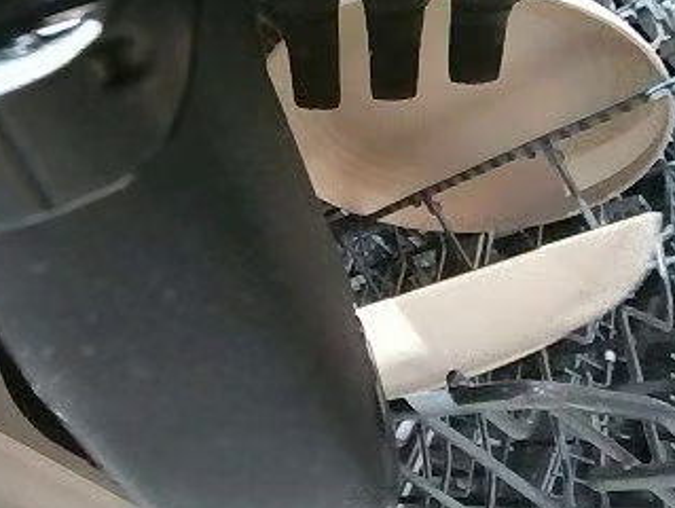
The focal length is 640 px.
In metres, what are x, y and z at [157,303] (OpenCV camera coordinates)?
(-0.018, 0.005, 0.066)

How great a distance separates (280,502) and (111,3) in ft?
0.25

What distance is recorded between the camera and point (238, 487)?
9.3cm

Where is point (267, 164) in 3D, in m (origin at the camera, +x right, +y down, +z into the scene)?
(-0.007, -0.010, 0.068)

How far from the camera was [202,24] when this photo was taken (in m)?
0.06

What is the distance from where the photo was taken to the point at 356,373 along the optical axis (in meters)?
0.10

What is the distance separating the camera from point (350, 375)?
0.09m

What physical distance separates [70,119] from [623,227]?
148mm

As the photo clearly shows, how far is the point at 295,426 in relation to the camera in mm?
88

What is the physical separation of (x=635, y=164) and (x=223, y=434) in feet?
0.96

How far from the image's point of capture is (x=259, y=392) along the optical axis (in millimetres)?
81

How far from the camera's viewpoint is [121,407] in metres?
0.08

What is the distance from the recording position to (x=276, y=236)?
0.07 metres

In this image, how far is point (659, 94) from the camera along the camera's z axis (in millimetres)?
283

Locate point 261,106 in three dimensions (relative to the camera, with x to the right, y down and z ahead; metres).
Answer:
(-0.008, -0.016, 0.066)

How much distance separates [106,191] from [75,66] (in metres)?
0.01
